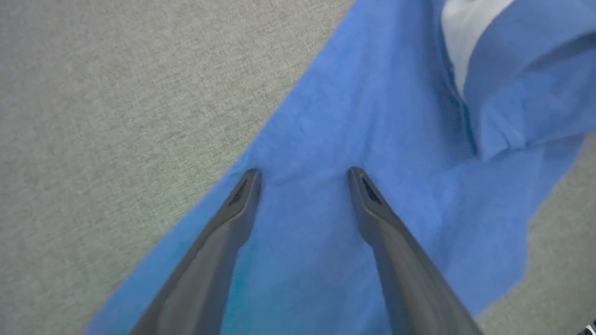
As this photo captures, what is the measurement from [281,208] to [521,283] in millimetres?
108

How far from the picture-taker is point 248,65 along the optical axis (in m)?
0.101

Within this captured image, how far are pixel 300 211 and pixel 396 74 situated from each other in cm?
7.8

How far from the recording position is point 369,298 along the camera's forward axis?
0.094m

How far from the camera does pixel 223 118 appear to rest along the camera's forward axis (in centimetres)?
9.8

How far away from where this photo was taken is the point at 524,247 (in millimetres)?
93

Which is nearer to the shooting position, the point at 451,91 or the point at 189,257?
the point at 189,257

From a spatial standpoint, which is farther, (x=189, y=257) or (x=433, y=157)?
(x=433, y=157)

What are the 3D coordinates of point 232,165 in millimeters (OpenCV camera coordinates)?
(-27, 3, 96)

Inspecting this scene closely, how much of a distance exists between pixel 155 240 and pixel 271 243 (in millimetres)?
48

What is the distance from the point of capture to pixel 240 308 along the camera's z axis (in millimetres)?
92

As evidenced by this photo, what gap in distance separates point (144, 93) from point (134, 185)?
0.134ft

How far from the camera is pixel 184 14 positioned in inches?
4.22

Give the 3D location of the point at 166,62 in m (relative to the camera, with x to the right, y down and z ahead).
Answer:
(-0.059, -0.044, 0.103)

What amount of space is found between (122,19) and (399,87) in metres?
0.138

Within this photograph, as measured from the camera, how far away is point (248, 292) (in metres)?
0.093

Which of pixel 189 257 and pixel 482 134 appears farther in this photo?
pixel 482 134

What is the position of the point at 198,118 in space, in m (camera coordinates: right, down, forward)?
(-0.042, -0.018, 0.098)

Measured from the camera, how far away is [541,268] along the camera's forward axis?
9.1cm

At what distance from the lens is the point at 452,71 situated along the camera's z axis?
0.098 metres

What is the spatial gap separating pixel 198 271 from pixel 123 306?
2.40 inches
